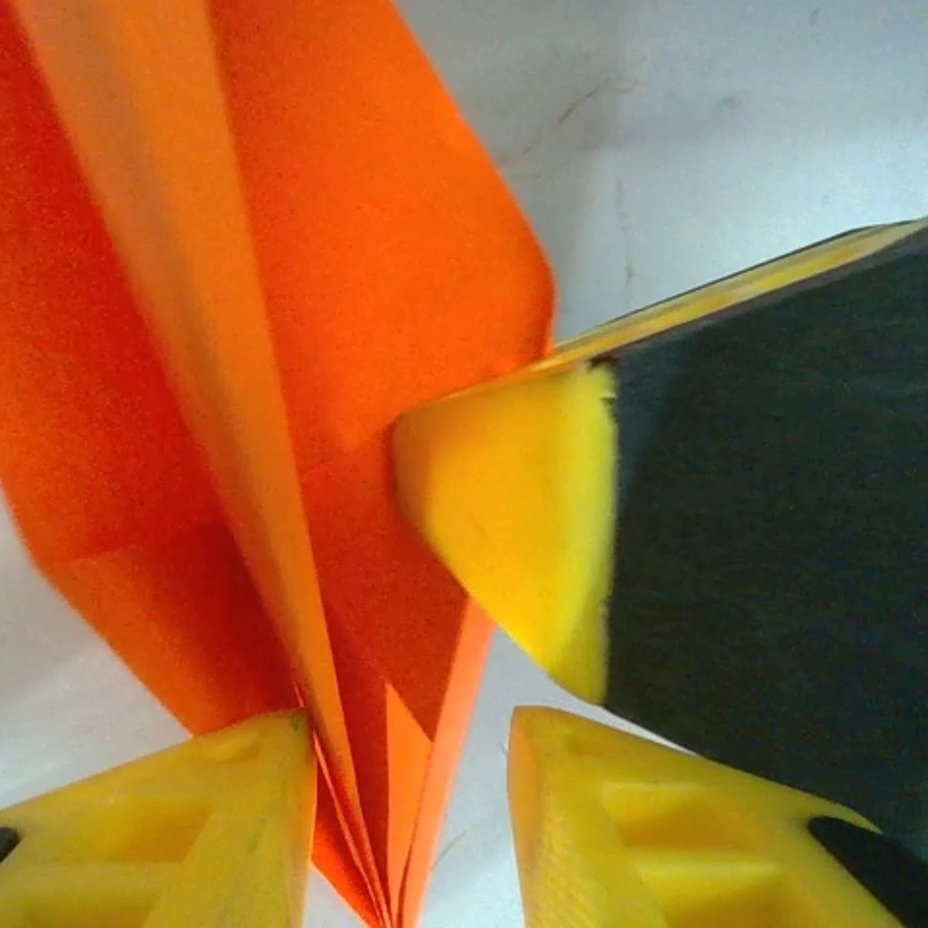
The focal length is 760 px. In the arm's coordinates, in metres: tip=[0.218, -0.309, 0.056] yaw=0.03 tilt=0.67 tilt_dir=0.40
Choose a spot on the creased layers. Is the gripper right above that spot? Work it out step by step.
Creased layers: pixel (263, 290)
Where the gripper would land: (280, 643)
Offset right in the image ≈ 0.002 m
Offset up in the image ≈ 0.056 m
Image right, in the arm's axes = (cos(yaw), sin(yaw)) = (cos(0.03), sin(0.03)) = (1.000, 0.030)
Image up, in the arm's axes = (-sin(yaw), cos(yaw)) = (-0.030, 1.000)
Move = offset right × image right + offset up × image up = 0.002 × (1.000, 0.030) + 0.056 × (-0.030, 1.000) = (0.000, 0.056) m
Goal = tip + move = (0.218, -0.309) + (0.000, 0.056) = (0.218, -0.253) m
Distance to move = √(0.000² + 0.056²) = 0.056 m
Lined up (within 0.02 m)? 0.056 ≥ 0.02, so no
